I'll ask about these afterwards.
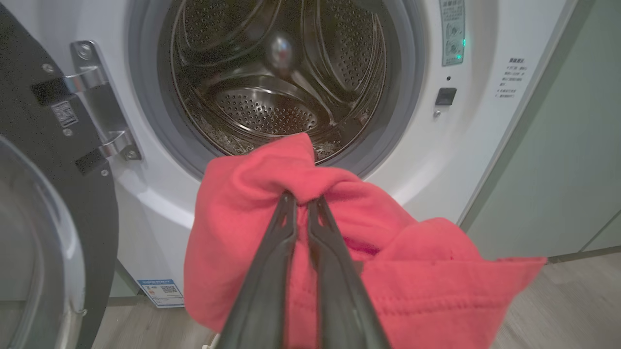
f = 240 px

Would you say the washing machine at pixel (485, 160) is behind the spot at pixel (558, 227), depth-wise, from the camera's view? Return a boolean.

false

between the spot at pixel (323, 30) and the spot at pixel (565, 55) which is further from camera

the spot at pixel (323, 30)

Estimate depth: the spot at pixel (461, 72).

about 27.7 cm

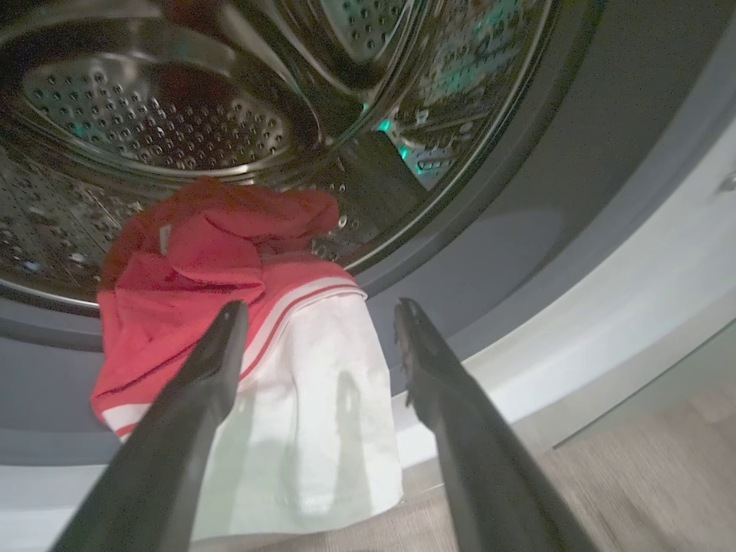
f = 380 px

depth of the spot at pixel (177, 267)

about 20.8 cm

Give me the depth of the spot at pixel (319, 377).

about 17.0 cm

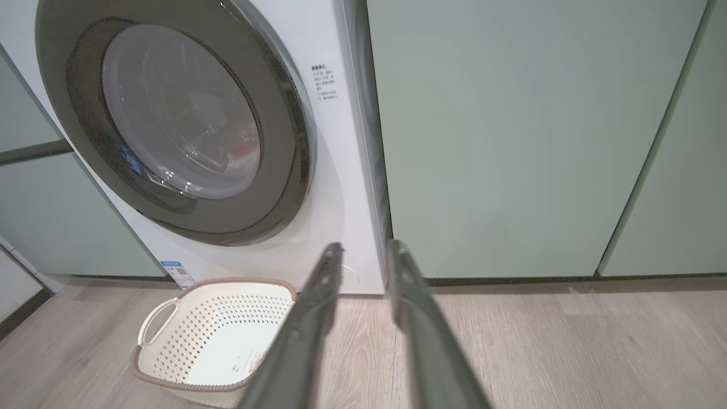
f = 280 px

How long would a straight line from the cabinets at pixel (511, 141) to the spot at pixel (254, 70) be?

about 39.6 cm

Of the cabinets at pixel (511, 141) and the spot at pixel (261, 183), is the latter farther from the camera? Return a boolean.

true

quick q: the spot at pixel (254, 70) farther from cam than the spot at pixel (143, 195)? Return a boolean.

false

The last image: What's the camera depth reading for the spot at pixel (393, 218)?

about 53.9 cm

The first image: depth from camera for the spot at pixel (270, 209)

about 10.8 cm

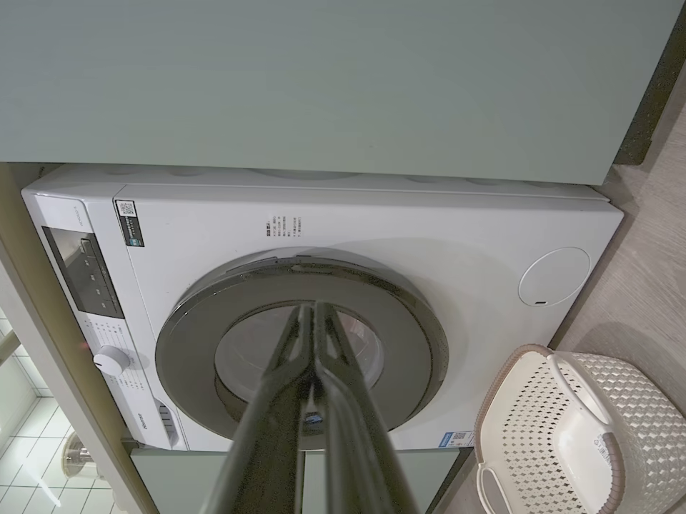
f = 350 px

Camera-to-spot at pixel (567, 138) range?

about 44.7 cm

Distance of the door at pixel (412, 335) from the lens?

about 54.6 cm

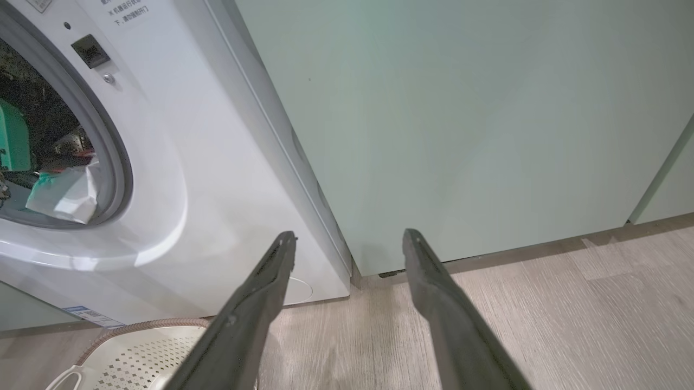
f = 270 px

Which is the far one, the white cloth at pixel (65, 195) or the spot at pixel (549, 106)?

the white cloth at pixel (65, 195)

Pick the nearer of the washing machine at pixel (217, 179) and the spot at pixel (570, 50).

the spot at pixel (570, 50)

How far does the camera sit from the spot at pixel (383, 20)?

about 19.3 cm

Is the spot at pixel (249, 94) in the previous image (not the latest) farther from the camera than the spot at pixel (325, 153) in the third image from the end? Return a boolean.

false

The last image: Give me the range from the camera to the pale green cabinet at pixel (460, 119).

about 25.2 cm

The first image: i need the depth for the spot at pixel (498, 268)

about 8.8 cm

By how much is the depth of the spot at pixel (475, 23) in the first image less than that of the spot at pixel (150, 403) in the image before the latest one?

41.5 cm

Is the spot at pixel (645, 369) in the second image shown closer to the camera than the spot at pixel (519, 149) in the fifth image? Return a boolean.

true

